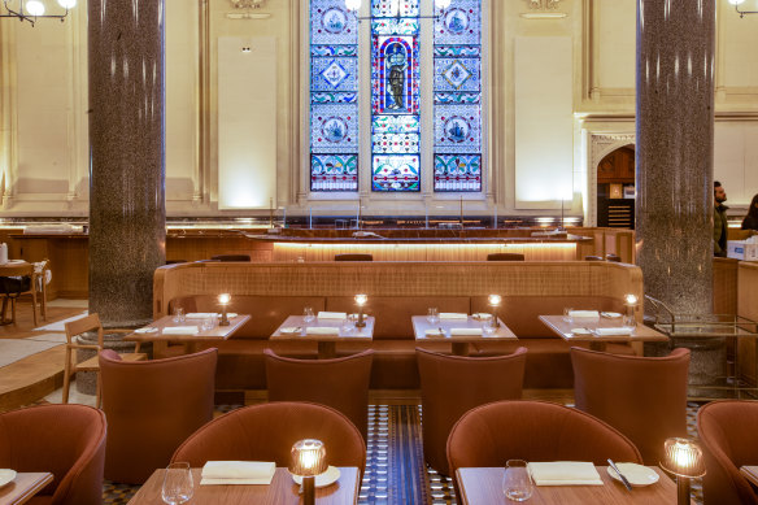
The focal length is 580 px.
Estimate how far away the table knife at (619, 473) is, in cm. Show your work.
Edge pixels: (607, 459), (631, 489)
Actual span across the line of sight ≈ 12.6 cm
Apparent span = √((631 - 607)² + (489 - 459)²) = 38 px
Depth = focal length · actual span / apparent span = 580 · 12.6 / 38 = 192.3 cm
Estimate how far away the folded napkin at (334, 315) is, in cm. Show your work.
Edge pixels: (317, 315), (347, 315)
Actual span across the line of sight ≈ 23.8 cm
Apparent span = 347 - 317 = 30 px
Depth = focal length · actual span / apparent span = 580 · 23.8 / 30 = 460.1 cm
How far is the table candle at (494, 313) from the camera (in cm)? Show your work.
Edge pixels: (495, 294), (495, 328)
Actual span across the line of sight ≈ 26.6 cm
Apparent span = 328 - 294 = 34 px
Depth = focal length · actual span / apparent span = 580 · 26.6 / 34 = 453.8 cm
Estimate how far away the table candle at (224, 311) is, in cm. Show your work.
Edge pixels: (224, 293), (224, 326)
Actual span across the line of sight ≈ 25.7 cm
Apparent span = 326 - 293 = 33 px
Depth = focal length · actual span / apparent span = 580 · 25.7 / 33 = 451.7 cm
